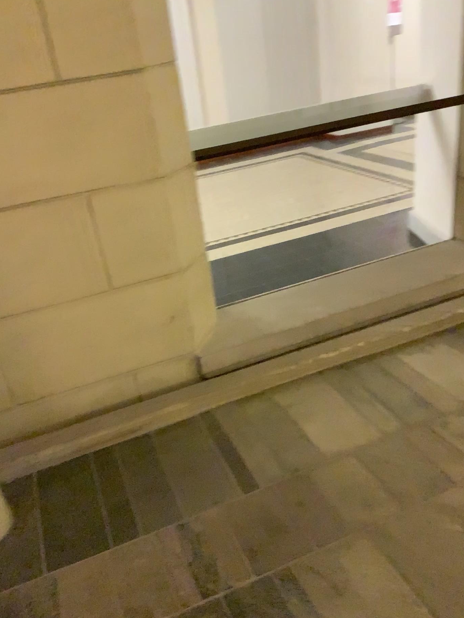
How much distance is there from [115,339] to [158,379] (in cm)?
29

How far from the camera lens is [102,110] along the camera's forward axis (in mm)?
1918

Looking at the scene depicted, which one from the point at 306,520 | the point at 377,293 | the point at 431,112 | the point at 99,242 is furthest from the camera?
the point at 431,112

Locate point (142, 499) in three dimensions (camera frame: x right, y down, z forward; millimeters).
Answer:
(-304, 653, 1858)

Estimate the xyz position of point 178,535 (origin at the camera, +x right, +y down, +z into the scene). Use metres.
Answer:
(-0.17, 0.71, 1.71)

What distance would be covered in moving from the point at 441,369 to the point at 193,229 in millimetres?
1204

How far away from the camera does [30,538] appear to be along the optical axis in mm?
1765

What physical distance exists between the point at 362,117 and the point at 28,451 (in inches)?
90.2

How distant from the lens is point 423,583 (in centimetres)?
147

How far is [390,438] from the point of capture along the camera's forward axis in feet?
6.50

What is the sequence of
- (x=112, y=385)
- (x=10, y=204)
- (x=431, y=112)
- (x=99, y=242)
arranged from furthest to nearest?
(x=431, y=112)
(x=112, y=385)
(x=99, y=242)
(x=10, y=204)

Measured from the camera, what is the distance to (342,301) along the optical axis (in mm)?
2717

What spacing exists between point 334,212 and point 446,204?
115cm

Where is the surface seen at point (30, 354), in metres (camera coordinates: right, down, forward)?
(-0.81, 0.18, 2.18)

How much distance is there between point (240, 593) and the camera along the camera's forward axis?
1505mm

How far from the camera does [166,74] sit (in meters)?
1.98

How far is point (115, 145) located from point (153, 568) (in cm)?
143

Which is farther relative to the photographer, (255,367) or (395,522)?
(255,367)

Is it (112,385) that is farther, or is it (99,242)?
(112,385)

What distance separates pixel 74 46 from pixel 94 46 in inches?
2.6

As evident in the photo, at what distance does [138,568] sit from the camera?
1.62m

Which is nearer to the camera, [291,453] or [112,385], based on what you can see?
[291,453]

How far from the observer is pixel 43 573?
1636 millimetres
